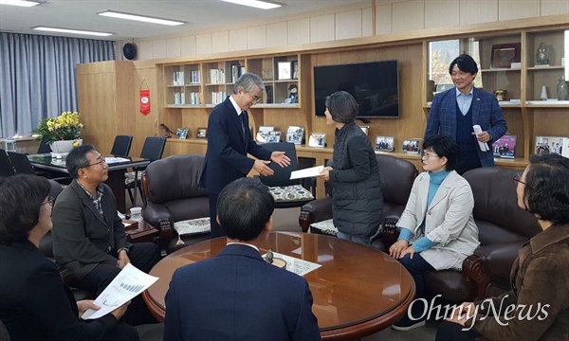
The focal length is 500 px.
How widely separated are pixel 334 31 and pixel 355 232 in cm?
423

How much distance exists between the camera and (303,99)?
6680mm

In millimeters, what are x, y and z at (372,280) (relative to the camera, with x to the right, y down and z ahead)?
(395, 498, 2246)

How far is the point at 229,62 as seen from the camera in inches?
300

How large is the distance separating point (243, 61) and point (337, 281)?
221 inches

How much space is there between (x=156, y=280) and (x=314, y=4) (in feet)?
16.3

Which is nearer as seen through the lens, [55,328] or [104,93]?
[55,328]

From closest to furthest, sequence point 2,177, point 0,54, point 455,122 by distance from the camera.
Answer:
point 2,177
point 455,122
point 0,54

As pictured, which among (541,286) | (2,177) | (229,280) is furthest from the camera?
(2,177)

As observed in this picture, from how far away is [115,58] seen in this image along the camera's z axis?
9852mm

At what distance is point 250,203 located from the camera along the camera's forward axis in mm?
1493

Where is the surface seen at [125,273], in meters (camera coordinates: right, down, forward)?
(-0.76, 0.49, 2.39)

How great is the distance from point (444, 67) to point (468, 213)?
2.64m

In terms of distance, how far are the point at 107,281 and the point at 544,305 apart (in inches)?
83.6

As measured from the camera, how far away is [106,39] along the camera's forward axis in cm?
946

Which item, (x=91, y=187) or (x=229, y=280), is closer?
(x=229, y=280)

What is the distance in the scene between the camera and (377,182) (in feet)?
10.3

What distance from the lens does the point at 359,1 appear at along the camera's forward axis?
20.6 feet

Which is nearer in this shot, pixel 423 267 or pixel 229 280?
pixel 229 280

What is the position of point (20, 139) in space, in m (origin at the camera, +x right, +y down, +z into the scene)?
(-4.54, -0.53, 8.58)

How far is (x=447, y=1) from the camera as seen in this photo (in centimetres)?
560

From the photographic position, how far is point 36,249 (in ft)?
5.97

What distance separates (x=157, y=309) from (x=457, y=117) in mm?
2670
